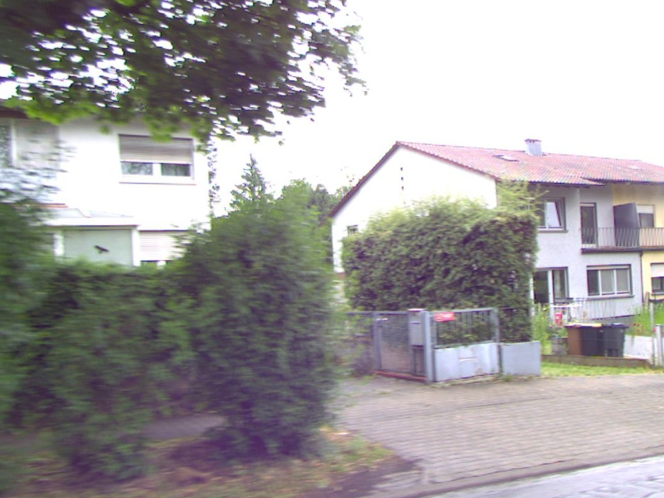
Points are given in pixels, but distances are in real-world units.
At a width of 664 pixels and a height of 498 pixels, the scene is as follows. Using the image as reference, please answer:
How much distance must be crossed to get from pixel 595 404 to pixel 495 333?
3.03m

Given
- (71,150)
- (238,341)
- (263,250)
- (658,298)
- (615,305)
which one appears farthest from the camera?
(615,305)

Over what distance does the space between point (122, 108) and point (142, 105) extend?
22 cm

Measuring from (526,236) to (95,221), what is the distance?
9.25 meters

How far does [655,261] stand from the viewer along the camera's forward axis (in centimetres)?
3174

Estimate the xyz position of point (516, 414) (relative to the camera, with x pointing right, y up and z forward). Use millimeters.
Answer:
(2268, -1958, 8167)

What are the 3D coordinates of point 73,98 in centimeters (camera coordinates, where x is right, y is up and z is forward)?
(-309, 172, 831)

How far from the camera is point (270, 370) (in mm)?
6060

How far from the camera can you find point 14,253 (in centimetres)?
507

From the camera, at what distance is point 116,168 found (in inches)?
735

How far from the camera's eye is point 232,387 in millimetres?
6046

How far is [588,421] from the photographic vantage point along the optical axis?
26.1 feet

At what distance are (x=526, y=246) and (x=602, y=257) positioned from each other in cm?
1966

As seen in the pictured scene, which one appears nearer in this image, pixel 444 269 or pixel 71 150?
pixel 444 269

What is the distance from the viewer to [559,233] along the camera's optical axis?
93.8 ft

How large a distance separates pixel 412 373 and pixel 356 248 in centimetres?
512

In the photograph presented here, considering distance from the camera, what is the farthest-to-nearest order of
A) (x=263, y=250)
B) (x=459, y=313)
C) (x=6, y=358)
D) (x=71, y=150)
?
(x=71, y=150)
(x=459, y=313)
(x=263, y=250)
(x=6, y=358)

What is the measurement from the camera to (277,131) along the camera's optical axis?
7.88 meters

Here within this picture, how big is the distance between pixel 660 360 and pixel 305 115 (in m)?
10.6

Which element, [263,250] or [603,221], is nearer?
[263,250]

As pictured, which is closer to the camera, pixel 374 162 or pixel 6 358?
pixel 6 358

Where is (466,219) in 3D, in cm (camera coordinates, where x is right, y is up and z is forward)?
(243, 50, 1210)

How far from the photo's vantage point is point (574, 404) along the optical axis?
8.89 metres
